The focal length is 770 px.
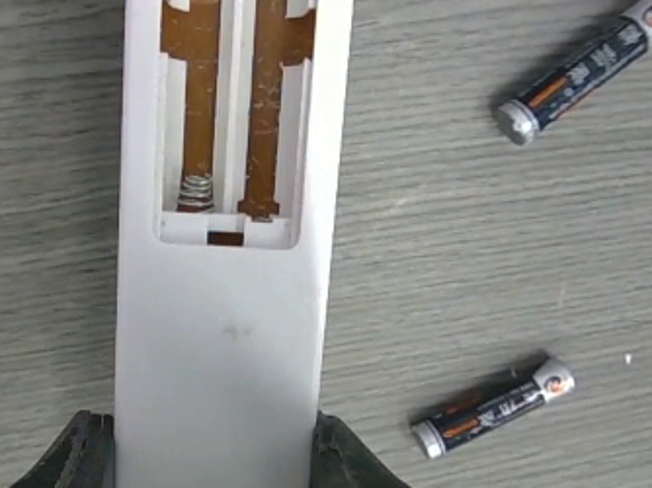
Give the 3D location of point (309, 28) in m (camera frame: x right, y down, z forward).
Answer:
(-0.003, -0.033, 0.123)

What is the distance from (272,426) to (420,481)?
9.3cm

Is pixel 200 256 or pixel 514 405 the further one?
pixel 514 405

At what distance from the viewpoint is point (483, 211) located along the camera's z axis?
186mm

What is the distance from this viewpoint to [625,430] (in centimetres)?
22.4

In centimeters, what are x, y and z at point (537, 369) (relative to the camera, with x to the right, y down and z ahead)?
(5.5, 3.3, 20.6)

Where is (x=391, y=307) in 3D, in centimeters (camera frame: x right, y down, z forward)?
(1.5, 1.5, 18.6)

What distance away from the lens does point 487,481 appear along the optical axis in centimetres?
21.5

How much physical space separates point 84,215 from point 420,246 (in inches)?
3.03

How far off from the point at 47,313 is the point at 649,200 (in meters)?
0.15

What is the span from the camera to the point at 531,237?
0.19 metres

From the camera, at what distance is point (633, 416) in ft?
0.73

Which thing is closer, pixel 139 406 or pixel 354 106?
pixel 139 406

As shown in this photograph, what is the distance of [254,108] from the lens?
4.95 inches

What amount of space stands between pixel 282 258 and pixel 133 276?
24 millimetres

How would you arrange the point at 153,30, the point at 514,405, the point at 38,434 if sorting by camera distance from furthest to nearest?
1. the point at 514,405
2. the point at 38,434
3. the point at 153,30

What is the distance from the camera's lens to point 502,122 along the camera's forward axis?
17.7 centimetres

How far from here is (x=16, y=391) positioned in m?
0.16

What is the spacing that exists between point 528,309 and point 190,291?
105mm

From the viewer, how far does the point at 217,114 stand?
0.12 m

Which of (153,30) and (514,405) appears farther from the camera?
(514,405)

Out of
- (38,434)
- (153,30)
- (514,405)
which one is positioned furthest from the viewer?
(514,405)

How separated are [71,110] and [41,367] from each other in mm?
57
